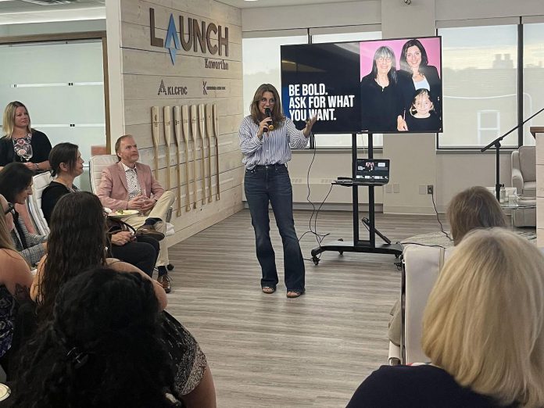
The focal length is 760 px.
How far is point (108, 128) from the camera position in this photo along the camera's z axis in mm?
7324

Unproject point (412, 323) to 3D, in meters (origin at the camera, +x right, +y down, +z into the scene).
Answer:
(0.56, 0.47, 3.01)

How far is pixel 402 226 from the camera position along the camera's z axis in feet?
28.9

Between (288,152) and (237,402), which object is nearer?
(237,402)

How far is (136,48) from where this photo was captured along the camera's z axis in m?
7.08

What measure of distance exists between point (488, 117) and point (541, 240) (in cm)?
454

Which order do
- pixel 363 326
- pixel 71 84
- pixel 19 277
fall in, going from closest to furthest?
pixel 19 277
pixel 363 326
pixel 71 84

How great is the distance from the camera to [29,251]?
4.58 meters

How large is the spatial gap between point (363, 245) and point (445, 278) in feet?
18.4

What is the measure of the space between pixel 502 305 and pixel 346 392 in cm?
263

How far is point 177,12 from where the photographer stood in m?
7.98

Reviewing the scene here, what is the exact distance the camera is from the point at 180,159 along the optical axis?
26.2 ft

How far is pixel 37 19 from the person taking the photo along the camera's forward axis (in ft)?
26.1

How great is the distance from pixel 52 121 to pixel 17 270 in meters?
5.01

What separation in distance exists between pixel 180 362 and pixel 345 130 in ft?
15.6

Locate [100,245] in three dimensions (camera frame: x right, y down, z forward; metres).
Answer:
(-0.66, 0.16, 2.92)

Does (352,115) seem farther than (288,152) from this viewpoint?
Yes

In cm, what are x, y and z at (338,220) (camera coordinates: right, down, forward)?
(82, 20, 943)

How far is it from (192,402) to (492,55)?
780 centimetres

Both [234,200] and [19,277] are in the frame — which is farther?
[234,200]

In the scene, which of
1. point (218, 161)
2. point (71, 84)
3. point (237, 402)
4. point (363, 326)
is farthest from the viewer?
point (218, 161)

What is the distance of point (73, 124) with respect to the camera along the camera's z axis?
778 cm

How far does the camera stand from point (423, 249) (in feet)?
9.66
